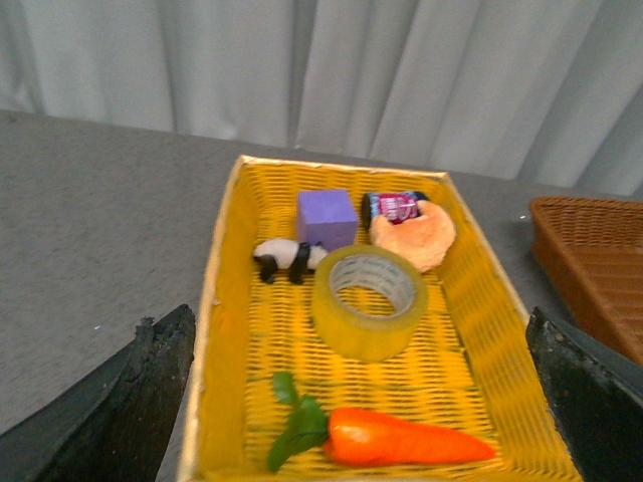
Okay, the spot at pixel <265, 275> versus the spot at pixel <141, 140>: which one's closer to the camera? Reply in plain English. Weighing the spot at pixel <265, 275> against the spot at pixel <141, 140> for camera distance, the nearer is the spot at pixel <265, 275>.
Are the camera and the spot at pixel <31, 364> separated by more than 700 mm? No
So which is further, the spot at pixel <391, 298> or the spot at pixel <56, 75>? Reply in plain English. For the spot at pixel <391, 298> versus the spot at pixel <56, 75>, the deeper object is the spot at pixel <56, 75>.
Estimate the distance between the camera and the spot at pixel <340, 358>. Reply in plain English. The depth at the spot at pixel <340, 358> is 375 mm.
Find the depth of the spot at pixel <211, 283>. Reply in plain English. The distance from the camera to the spot at pixel <211, 283> is 334 mm.
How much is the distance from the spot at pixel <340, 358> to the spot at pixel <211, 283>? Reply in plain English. The estimated distance from the spot at pixel <211, 283> to the spot at pixel <340, 358> is 138 mm.
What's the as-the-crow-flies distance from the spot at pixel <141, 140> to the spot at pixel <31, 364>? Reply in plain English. Measured in 3D, the distance from the spot at pixel <141, 140> to the spot at pixel <31, 364> is 393 mm.
